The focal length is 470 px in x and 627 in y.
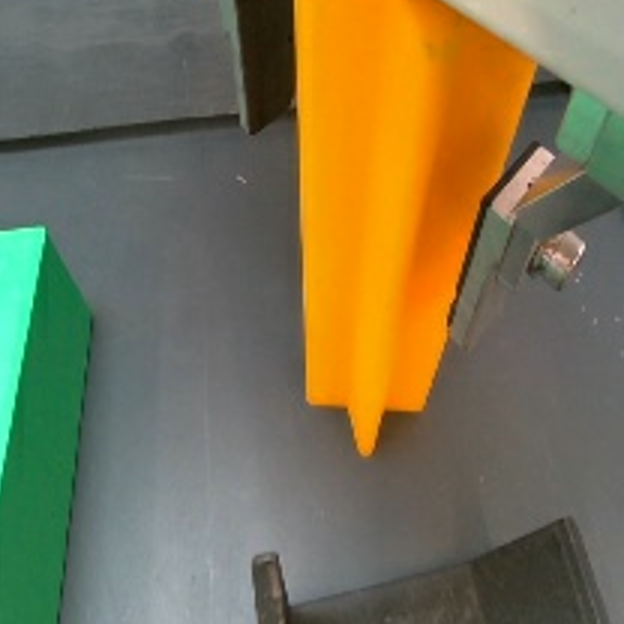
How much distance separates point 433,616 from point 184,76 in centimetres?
24.8

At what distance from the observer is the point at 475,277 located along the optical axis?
117 mm

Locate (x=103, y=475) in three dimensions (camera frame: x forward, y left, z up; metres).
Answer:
(0.203, 0.088, -0.052)

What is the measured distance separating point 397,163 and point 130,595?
16.0 centimetres

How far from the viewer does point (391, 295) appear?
133 millimetres

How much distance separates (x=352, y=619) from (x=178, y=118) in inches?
8.92

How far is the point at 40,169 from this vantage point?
27.7cm

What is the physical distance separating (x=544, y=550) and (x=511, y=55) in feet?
0.42

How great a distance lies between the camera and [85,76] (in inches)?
10.79

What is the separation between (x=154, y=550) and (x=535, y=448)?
16.5cm

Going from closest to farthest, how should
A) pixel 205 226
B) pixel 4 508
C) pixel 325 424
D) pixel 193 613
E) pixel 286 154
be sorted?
pixel 4 508
pixel 193 613
pixel 325 424
pixel 205 226
pixel 286 154

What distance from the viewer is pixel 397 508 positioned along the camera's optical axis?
0.20 m

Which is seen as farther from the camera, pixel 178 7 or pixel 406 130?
pixel 178 7

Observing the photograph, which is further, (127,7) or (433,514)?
(127,7)

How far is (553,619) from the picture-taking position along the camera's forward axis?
154mm

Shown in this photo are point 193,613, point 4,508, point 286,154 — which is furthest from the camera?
point 286,154

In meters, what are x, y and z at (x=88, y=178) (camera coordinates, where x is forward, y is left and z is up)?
(0.274, 0.130, 0.058)

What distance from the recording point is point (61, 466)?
0.627 feet

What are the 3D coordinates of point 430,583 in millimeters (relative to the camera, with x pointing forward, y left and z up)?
(178, -45, -77)

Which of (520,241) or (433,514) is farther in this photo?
(433,514)

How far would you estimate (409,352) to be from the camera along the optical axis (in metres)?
0.17

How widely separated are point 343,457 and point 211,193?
5.39 inches

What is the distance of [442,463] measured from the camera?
8.02 inches
